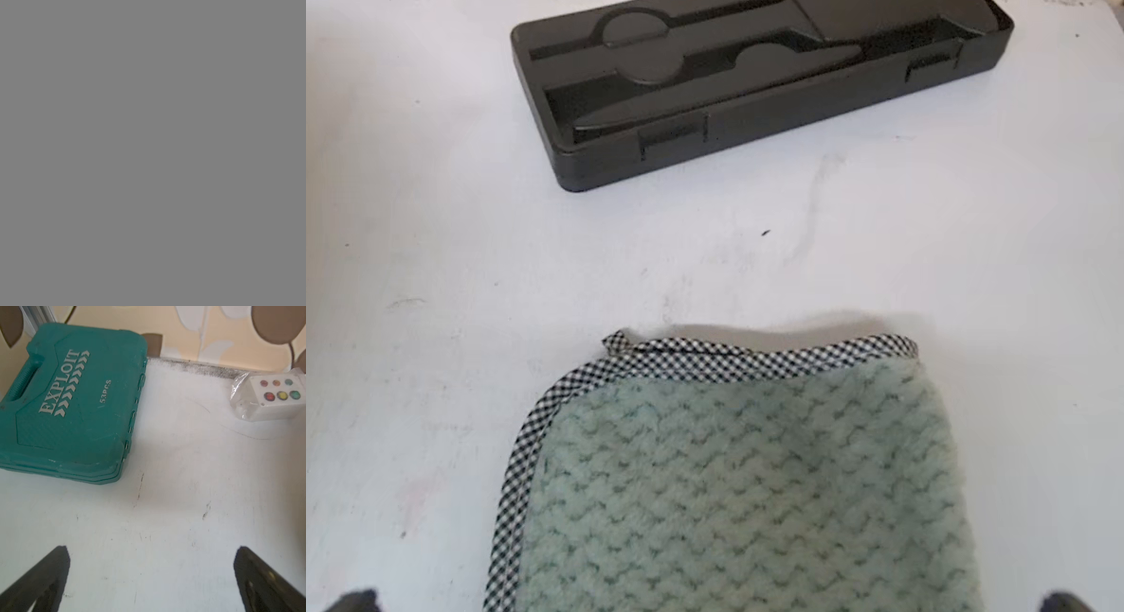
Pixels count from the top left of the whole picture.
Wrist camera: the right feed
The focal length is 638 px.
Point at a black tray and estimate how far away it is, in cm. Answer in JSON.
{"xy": [770, 53], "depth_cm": 30.3}
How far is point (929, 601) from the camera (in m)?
0.193
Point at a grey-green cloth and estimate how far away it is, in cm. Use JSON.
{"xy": [729, 584], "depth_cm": 19.2}
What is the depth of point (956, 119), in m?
0.321
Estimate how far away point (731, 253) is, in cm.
26.5
